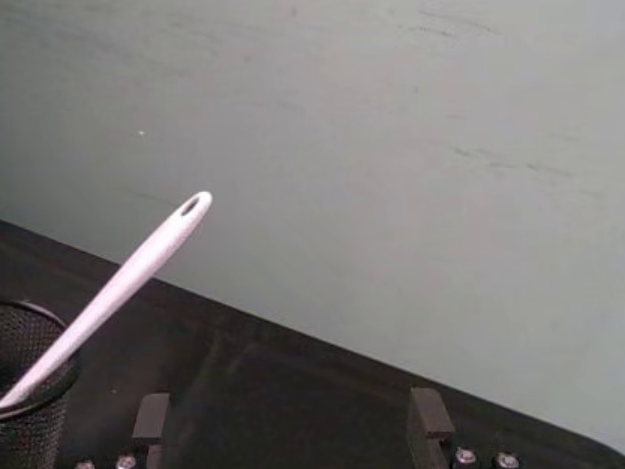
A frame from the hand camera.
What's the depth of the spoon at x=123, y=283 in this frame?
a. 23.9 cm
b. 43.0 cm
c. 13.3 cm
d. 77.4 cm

a.

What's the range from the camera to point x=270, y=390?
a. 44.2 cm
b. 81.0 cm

a.

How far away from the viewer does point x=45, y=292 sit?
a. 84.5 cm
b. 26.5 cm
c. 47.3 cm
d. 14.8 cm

c.

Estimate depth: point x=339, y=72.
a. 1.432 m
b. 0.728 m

b.

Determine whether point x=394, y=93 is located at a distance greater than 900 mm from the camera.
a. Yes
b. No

b.

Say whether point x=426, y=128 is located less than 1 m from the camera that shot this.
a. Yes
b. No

a.

